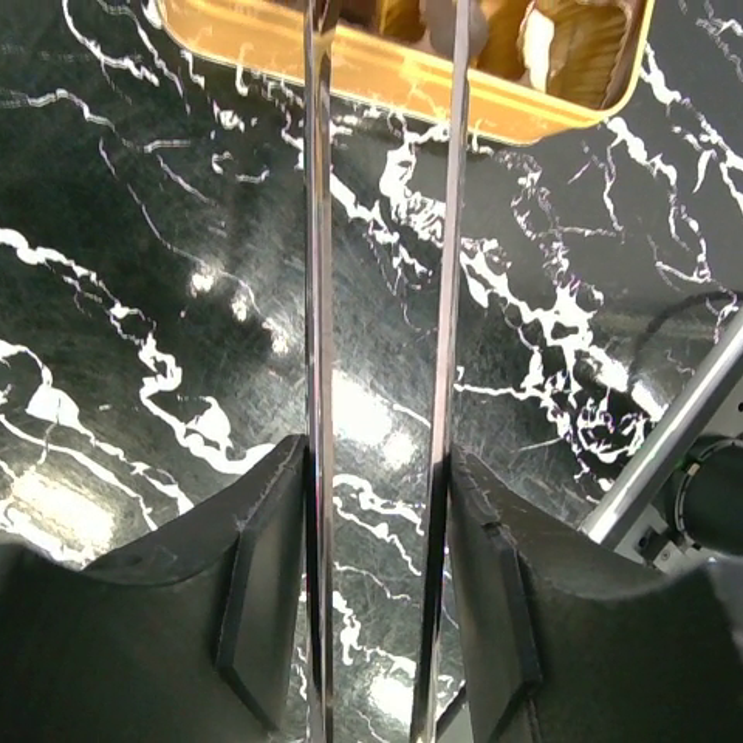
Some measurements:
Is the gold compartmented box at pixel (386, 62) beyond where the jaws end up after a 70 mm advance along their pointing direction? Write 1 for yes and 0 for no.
1
